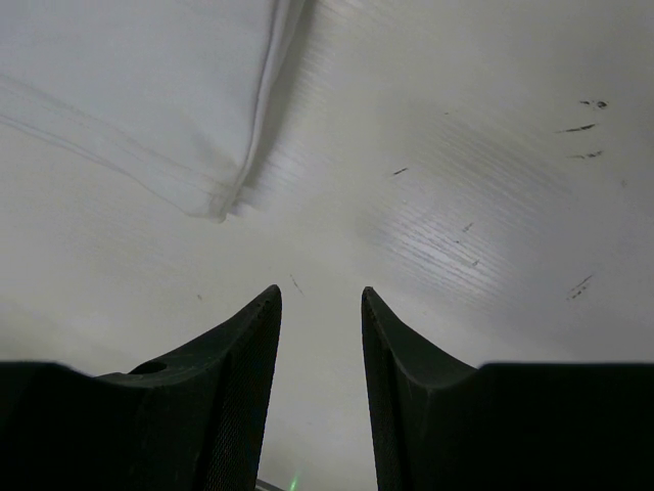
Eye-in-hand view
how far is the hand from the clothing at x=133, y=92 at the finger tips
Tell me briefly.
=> Measured at the fingertips, my distance to the clothing at x=133, y=92 is 14.5 centimetres.
